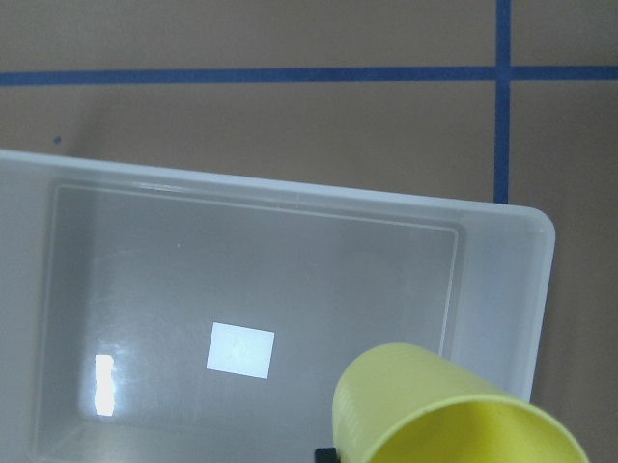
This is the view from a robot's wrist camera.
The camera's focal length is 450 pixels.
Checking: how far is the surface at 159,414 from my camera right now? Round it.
approximately 33 cm
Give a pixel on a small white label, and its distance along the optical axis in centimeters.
241,347, 32 cm
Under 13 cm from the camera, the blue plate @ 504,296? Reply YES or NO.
can't see any blue plate
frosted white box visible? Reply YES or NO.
YES
